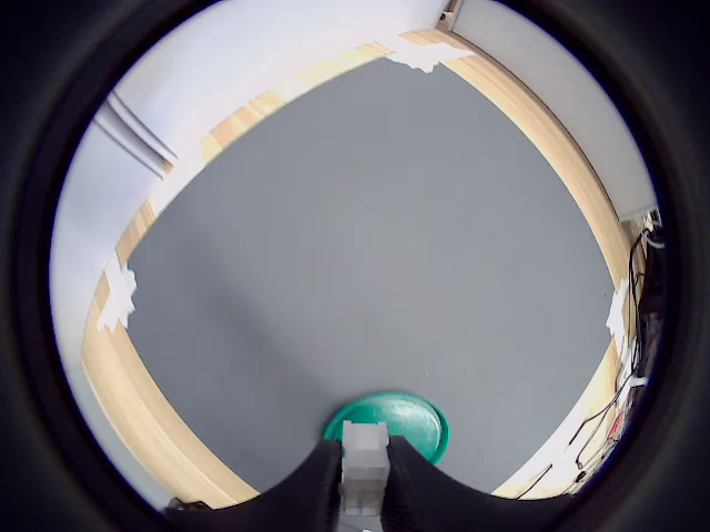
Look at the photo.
nearer the camera? the spot at pixel 310,83 or the green lid seen at 414,419
Answer in JSON.
Answer:
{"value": "green lid seen at 414,419"}
How much distance separates the camera from the spot at pixel 254,405? Report lengths in millimetres. Answer in JSON.
Answer:
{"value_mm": 185}
At what distance from the camera does the spot at pixel 180,375 appear? Report lengths in millimetres. Answer in JSON.
Answer:
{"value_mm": 185}
What's the as-the-crow-flies distance from the spot at pixel 253,400 to the green lid seen at 414,419? Report lengths in millimetres. Answer in JSON.
Answer:
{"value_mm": 109}
What is the distance between the camera and the spot at pixel 253,400? Report lengths in millimetres. Answer in JSON.
Answer:
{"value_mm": 186}
